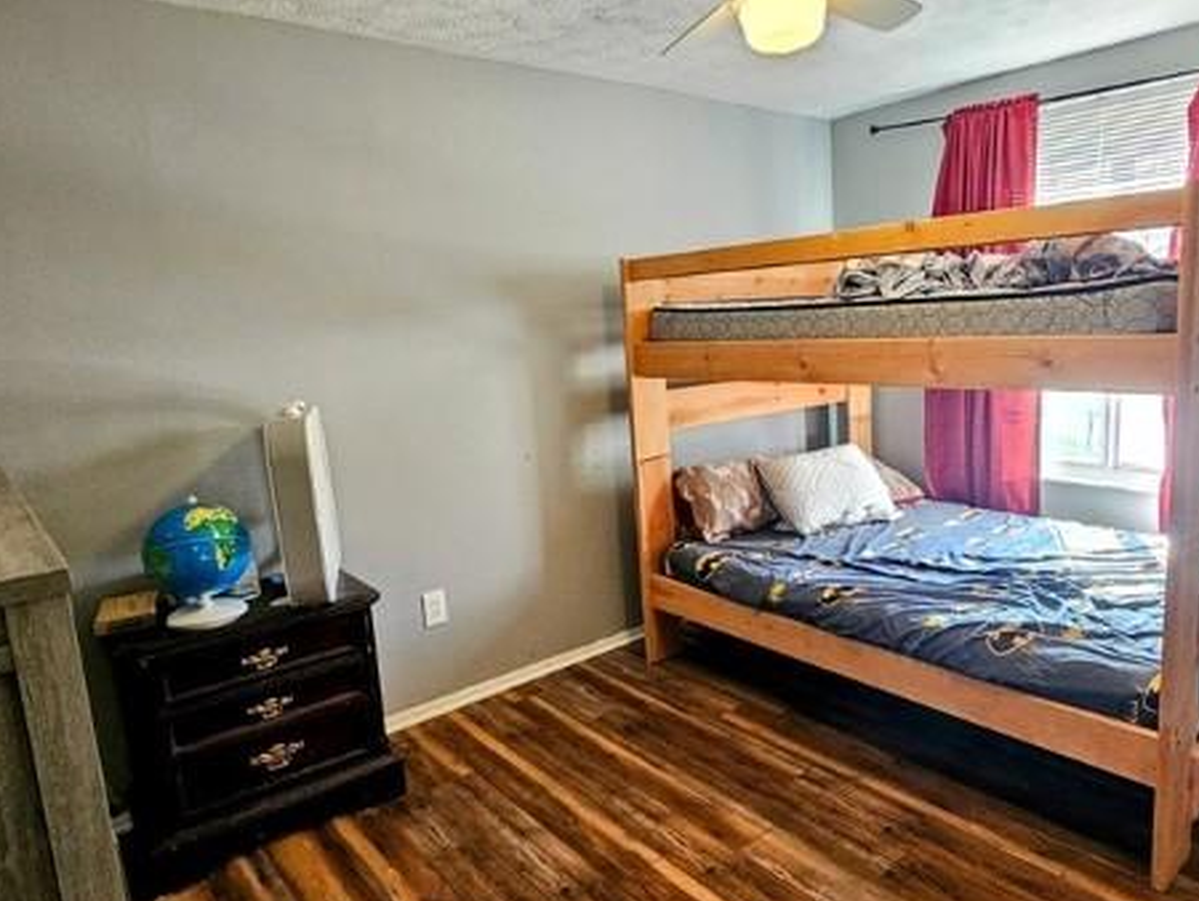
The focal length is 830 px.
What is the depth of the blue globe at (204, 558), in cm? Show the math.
Endpoints: (141, 552), (253, 552)
True size ≈ 29.9 cm
Size in the image = 253 − 141 = 112 px
Depth = focal length × true size ÷ size in the image = 830 × 29.9 ÷ 112 = 221.6 cm
